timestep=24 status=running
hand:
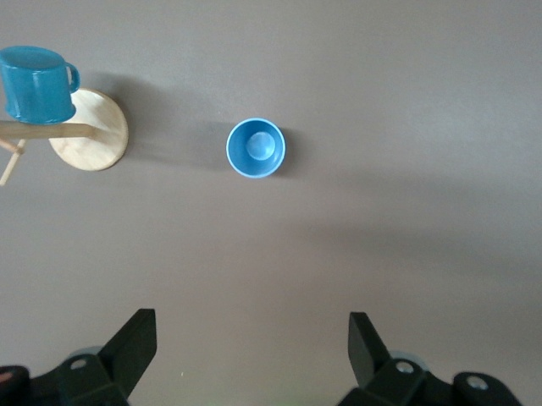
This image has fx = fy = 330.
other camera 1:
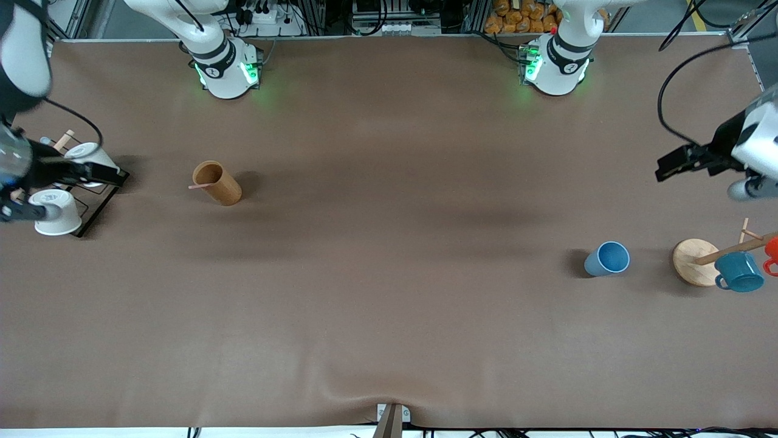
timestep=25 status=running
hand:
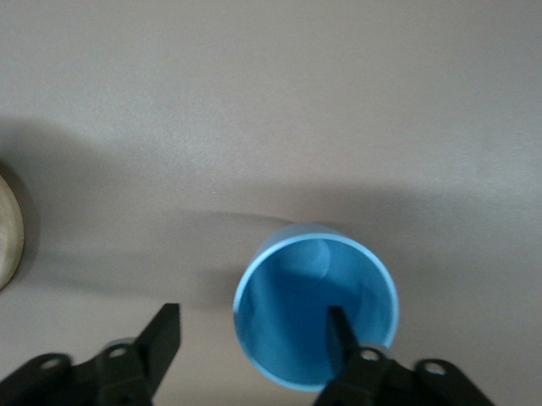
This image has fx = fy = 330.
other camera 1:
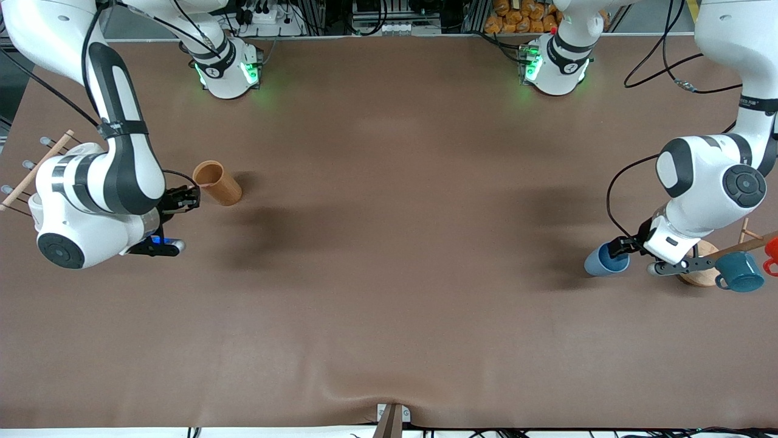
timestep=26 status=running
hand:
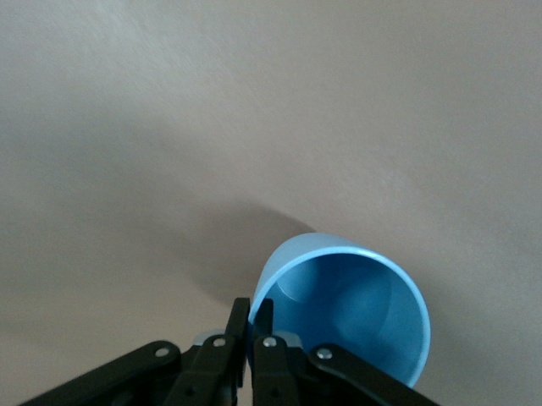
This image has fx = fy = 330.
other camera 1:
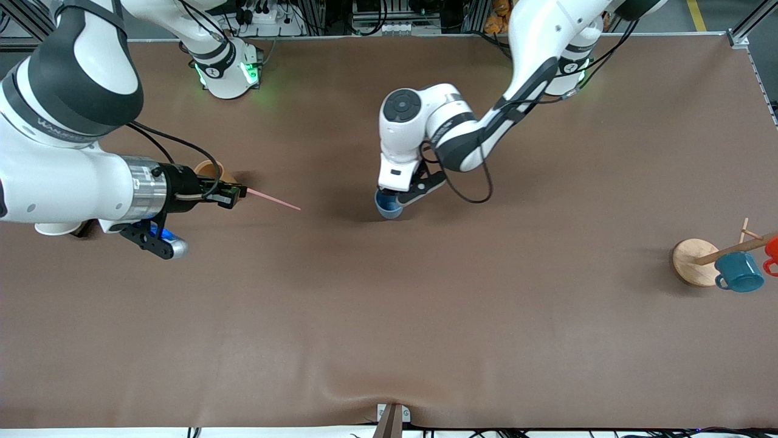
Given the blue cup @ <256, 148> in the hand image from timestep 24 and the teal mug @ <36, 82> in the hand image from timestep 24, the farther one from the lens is the blue cup.
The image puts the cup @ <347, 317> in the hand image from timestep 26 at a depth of 20.2 centimetres.
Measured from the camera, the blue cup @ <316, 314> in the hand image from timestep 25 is 22.5 centimetres away.
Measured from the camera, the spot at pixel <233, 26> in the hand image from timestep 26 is 22.9 centimetres away.
